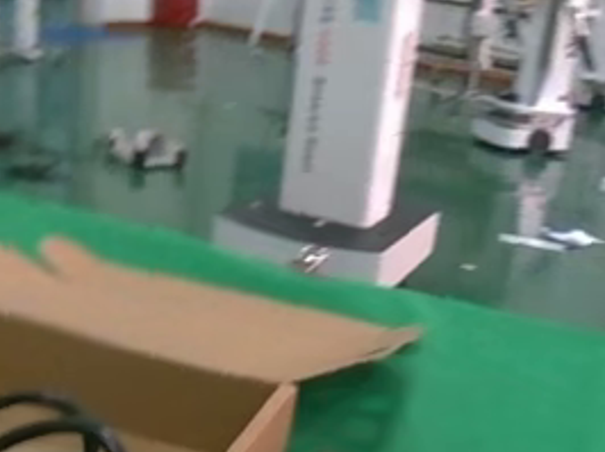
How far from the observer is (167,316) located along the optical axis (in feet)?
1.987

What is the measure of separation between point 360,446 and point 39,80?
5.480m

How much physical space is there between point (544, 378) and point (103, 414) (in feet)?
1.005

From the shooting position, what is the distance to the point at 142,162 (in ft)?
13.793

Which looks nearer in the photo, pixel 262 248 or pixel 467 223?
pixel 262 248

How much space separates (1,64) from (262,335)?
5.751 metres

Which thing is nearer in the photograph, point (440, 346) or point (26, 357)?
point (26, 357)

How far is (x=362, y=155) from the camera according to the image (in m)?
2.607

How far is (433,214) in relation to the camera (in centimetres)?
292.7

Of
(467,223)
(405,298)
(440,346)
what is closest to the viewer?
(440,346)

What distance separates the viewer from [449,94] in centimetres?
588.4

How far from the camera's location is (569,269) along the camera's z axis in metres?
3.478

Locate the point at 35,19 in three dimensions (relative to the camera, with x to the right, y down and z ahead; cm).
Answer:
(-167.5, -130.6, 620.6)

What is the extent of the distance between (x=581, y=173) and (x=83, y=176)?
282.9 centimetres

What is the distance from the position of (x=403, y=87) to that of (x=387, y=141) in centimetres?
17.4

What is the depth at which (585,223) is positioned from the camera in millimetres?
4141

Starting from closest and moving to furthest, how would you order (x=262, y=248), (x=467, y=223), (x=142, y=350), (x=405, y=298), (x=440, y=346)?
(x=142, y=350) < (x=440, y=346) < (x=405, y=298) < (x=262, y=248) < (x=467, y=223)

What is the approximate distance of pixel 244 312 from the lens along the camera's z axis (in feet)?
2.186

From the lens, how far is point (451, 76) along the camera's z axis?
5.868 meters

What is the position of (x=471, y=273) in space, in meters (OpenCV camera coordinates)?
(0.637, 0.178, 3.314)

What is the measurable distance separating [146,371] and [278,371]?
7.0 centimetres

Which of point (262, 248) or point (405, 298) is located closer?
point (405, 298)

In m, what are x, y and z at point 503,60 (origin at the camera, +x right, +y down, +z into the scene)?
(1.294, -1.066, 5.727)
